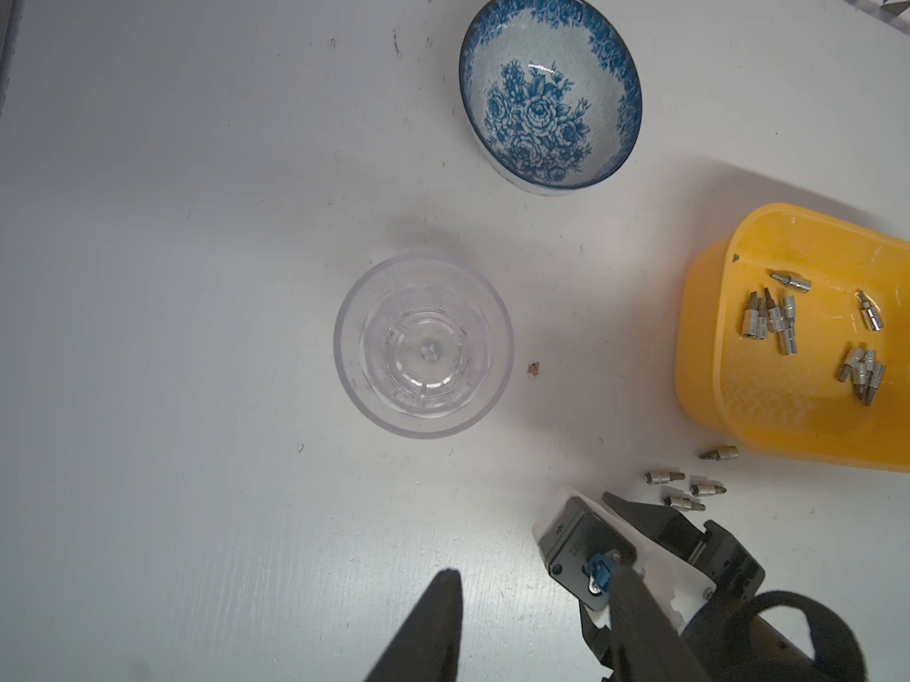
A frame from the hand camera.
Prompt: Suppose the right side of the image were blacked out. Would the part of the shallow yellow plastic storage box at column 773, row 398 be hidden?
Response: Yes.

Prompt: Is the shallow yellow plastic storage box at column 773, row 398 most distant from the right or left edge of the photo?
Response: Left.

